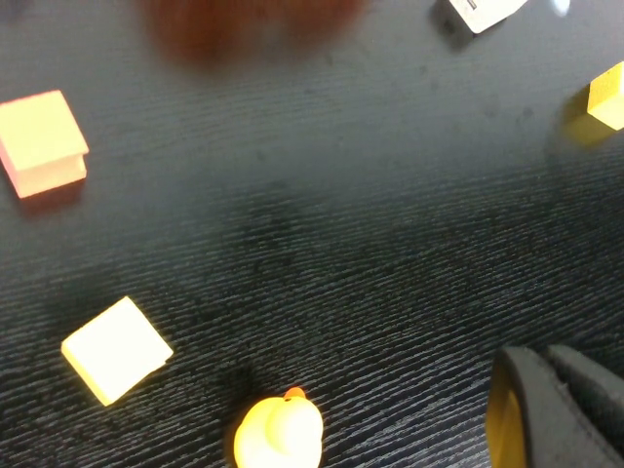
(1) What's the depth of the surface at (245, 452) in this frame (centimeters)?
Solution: The surface at (245, 452) sits about 30.1 cm away.
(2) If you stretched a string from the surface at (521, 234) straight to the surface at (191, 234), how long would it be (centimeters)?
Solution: They're about 25.2 cm apart.
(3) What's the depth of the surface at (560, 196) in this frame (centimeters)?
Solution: The surface at (560, 196) sits about 48.4 cm away.
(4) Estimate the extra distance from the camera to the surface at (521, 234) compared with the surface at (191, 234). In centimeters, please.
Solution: 9.9 cm farther.
